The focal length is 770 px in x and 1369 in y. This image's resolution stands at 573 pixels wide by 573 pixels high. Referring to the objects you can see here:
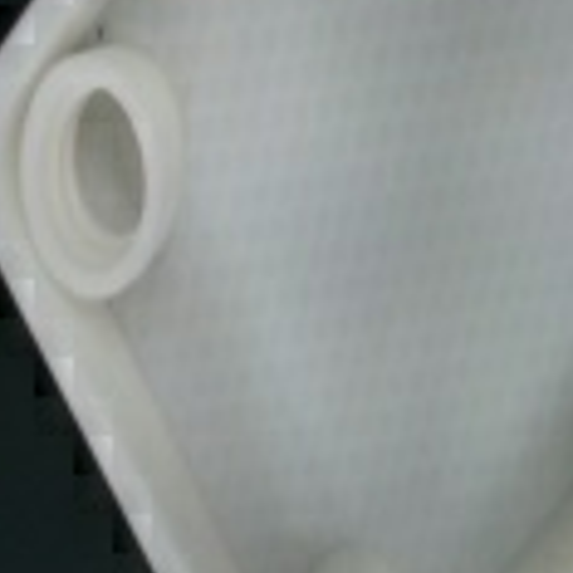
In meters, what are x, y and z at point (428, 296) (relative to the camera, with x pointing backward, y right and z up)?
(-0.216, 0.040, -0.002)

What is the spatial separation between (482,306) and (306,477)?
0.059 m

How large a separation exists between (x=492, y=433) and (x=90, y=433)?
109 millimetres

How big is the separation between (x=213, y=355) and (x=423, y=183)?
0.066 metres

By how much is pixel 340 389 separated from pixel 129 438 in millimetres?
58

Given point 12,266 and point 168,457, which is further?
point 168,457

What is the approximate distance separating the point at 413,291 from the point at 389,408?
21 millimetres

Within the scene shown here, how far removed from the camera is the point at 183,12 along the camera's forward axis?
214 millimetres

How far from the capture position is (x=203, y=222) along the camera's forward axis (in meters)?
0.221

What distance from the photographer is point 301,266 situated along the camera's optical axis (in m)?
0.219

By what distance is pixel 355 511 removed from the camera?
22.6 cm

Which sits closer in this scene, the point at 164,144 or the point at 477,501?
the point at 164,144

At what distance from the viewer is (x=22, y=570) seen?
0.241m

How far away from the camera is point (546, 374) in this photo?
21.5cm

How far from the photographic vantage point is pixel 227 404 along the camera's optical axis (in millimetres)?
227

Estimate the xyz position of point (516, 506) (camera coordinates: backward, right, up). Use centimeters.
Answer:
(-22.1, 6.7, -3.7)

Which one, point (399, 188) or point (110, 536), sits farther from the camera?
point (110, 536)

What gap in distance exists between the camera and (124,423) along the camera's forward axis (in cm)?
20.7

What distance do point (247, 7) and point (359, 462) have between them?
0.259ft

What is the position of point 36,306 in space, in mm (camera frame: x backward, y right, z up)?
(-199, -60, -3)

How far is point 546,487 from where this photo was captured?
21.9cm
